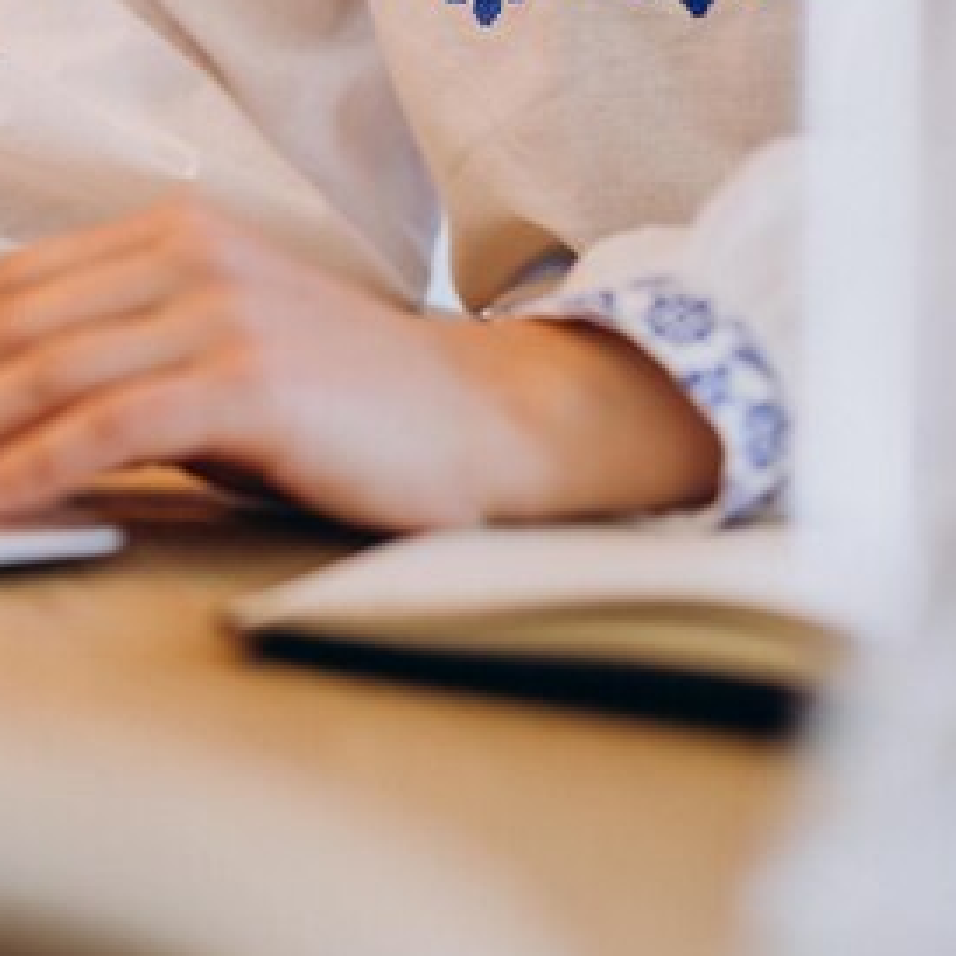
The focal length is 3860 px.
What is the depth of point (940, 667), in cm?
64.0
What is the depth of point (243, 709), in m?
0.772
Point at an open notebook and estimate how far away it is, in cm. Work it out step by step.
Pixel: (576, 618)
Endpoints: (239, 604), (856, 632)
Size in the image = sqrt((856 - 239)^2 + (632 - 604)^2) = 618 px
Physical size ≈ 12.4 cm
Depth = focal length * physical size / size in the image = 3860 * 12.4 / 618 = 77.4 cm
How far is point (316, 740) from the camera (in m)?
0.755
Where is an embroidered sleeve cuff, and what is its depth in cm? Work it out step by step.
Pixel: (702, 376)
Endpoints: (618, 288), (786, 488)
Size in the image = sqrt((786 - 618)^2 + (488 - 288)^2) = 261 px
Physical size ≈ 5.9 cm
Depth = focal length * physical size / size in the image = 3860 * 5.9 / 261 = 87.3 cm
